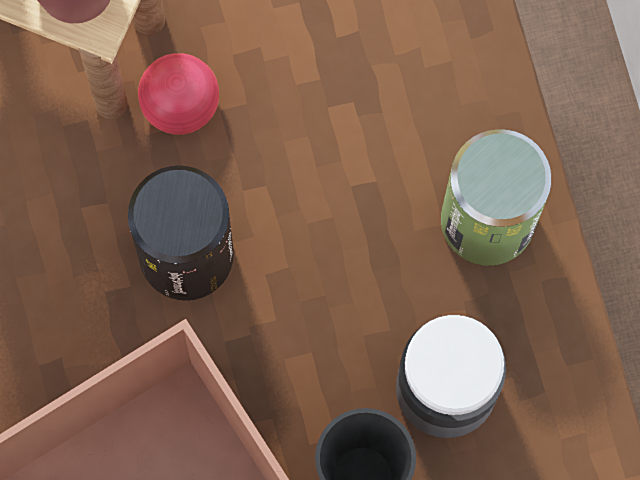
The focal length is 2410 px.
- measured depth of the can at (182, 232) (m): 1.57
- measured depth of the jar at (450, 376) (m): 1.57
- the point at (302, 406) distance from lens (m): 1.66
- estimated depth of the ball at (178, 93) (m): 1.66
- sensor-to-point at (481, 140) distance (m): 1.58
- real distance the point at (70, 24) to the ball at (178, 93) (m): 0.11
